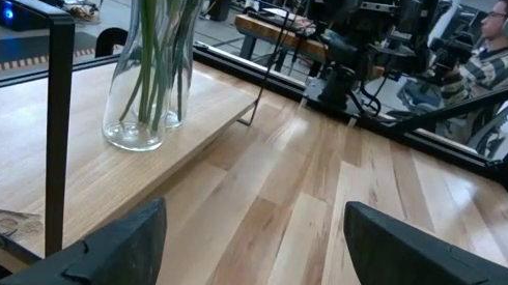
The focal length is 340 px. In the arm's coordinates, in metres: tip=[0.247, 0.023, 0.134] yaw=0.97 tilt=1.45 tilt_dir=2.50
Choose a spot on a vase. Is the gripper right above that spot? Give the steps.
Vase: pixel (141, 84)
Spot straight below the gripper: below the picture
Gap right in the picture ≈ -0.083 m
Gap up in the picture ≈ 0.212 m
Picture right, in the arm's axes = (cos(yaw), sin(yaw)) = (cos(0.97), sin(0.97)) = (0.565, 0.825)
Picture up, in the arm's axes = (-sin(yaw), cos(yaw)) = (-0.825, 0.565)
Move = gap right × picture right + gap up × picture up = -0.083 × (0.565, 0.825) + 0.212 × (-0.825, 0.565) = (-0.222, 0.051) m
New position = tip + move = (0.247, 0.023) + (-0.222, 0.051) = (0.025, 0.074) m
Distance to move = √((-0.222)² + 0.051²) = 0.228 m
Lined up (within 0.02 m)? 0.228 ≥ 0.02, so no
